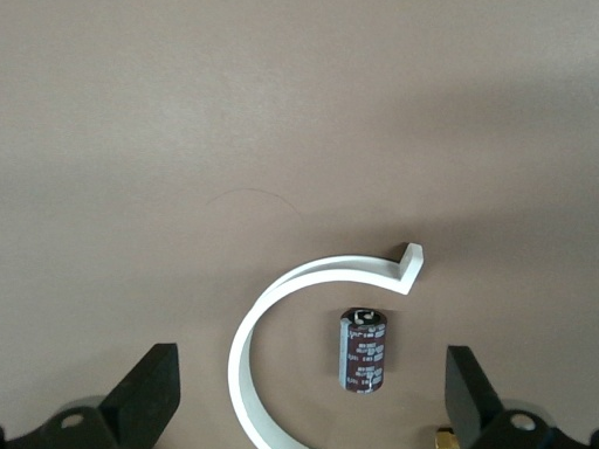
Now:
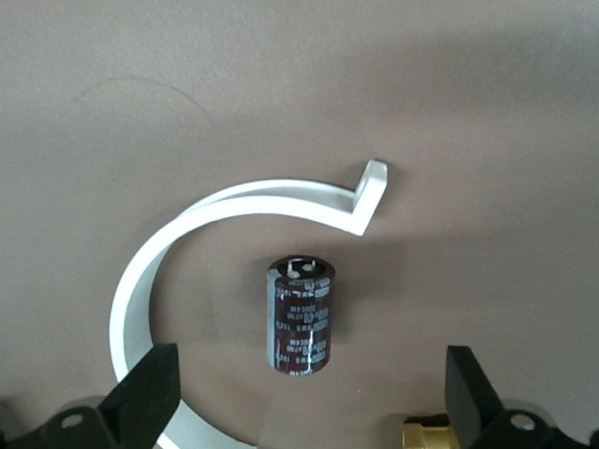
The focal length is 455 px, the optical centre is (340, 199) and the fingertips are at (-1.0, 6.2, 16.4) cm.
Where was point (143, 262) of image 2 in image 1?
[252, 319]
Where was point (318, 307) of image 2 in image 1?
[377, 344]
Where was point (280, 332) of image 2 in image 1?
[350, 362]
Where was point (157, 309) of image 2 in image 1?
[258, 351]
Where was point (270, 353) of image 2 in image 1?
[343, 378]
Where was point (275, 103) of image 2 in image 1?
[345, 203]
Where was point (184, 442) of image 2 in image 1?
out of view
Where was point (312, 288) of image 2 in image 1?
[374, 330]
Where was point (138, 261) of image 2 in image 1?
[249, 318]
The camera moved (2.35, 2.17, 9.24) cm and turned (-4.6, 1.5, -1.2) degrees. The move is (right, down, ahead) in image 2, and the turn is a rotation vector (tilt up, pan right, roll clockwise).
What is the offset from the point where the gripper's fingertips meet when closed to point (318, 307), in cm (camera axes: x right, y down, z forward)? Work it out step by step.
Match in image 1: (377, 344)
Lens distortion: small
Without the rotation = (377, 344) rotated by (4.6, -1.5, 1.2) degrees = (362, 305)
Disparity in x = 362 - 318 = 44 px
Pixels from centre = 362 - 340 = 22 px
Depth = (focal length * move right - pixels from centre * move ahead) / disparity = (455 * 2.35 - 22 * 9.24) / 44 = (1069.25 - 203.28) / 44 = 865.97 / 44 = 19.7 cm
Right of the camera = (x - centre x) * depth / focal length = (318 - 340) * 19.7 / 455 = -1.0 cm
Down from the camera = (y - centre y) * depth / focal length = (307 - 199) * 19.7 / 455 = 4.7 cm
Offset = (right, down, depth) - fingertips = (-1.0, 4.7, 19.7) - (-1.0, 6.2, 16.4) = (0.0, -1.5, 3.3) cm
Would closing now pinch that exact spot? no
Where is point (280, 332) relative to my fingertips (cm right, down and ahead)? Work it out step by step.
Match in image 1: (350, 362)
Lens distortion: small
Without the rotation = (350, 362) rotated by (4.6, -1.5, 1.2) degrees = (335, 322)
Disparity in x = 335 - 280 = 55 px
Pixels from centre = 335 - 340 = -5 px
Depth = (focal length * move right - pixels from centre * move ahead) / disparity = (455 * 2.35 - (-5) * 9.24) / 55 = (1069.25 - (-46.2)) / 55 = 1115.45 / 55 = 20.3 cm
Right of the camera = (x - centre x) * depth / focal length = (280 - 340) * 20.3 / 455 = -2.7 cm
Down from the camera = (y - centre y) * depth / focal length = (332 - 199) * 20.3 / 455 = 5.9 cm
Offset = (right, down, depth) - fingertips = (-2.7, 5.9, 20.3) - (-1.0, 6.2, 16.4) = (-1.7, -0.3, 3.9) cm
Would closing now pinch that exact spot? no
